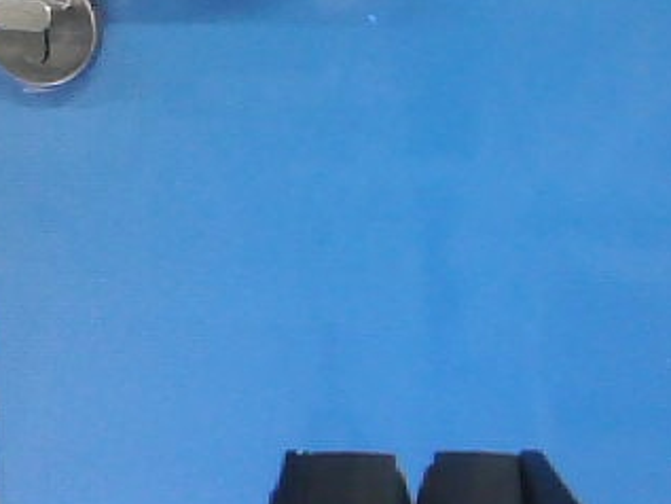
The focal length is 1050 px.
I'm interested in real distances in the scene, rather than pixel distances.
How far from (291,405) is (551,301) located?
0.140 m

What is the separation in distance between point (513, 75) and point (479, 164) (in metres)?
0.043

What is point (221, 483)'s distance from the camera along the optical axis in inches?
21.45

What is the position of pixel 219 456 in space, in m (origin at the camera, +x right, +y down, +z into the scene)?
(-0.059, 0.104, 0.540)

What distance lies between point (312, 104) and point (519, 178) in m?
0.101

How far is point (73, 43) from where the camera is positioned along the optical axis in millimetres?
470

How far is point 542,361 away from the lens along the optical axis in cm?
50.4

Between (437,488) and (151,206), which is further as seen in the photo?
(151,206)

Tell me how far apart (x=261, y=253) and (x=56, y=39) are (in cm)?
13.1

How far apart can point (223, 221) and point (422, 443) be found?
0.491ft

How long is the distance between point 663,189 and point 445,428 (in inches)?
6.28

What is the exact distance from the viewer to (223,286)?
0.508 meters

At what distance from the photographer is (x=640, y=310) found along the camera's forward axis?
19.31 inches

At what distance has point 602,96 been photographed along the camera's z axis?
46.0cm

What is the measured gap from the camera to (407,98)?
1.538 feet

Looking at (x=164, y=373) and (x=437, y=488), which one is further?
(x=164, y=373)

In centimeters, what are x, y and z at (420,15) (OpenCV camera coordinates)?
(3.7, -10.3, 45.6)

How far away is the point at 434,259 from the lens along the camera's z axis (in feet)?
1.617

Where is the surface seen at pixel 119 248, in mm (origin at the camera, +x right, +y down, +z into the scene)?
(-102, -1, 507)

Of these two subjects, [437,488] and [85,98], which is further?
[85,98]

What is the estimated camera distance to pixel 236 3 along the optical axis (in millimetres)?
462
